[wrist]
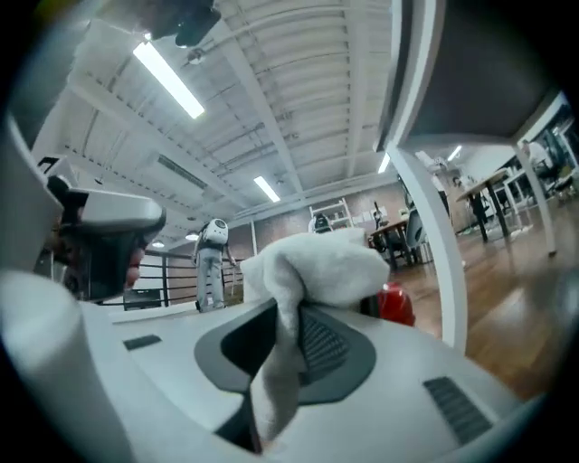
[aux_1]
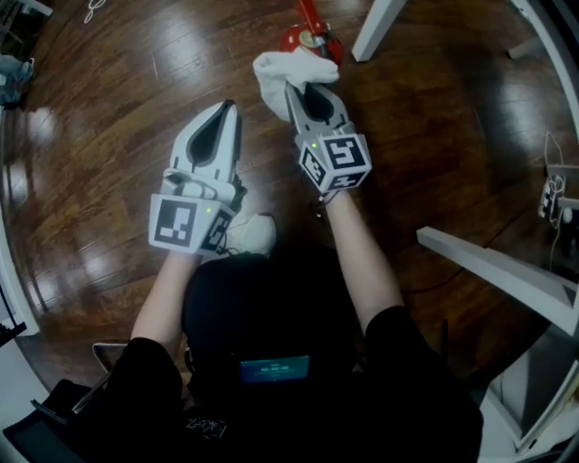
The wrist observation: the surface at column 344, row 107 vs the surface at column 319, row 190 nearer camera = surface at column 344, row 107
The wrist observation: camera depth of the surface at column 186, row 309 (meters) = 1.76
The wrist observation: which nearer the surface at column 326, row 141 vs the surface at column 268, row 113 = surface at column 268, row 113
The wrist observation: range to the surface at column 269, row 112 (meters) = 1.70
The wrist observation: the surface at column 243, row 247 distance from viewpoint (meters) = 4.55
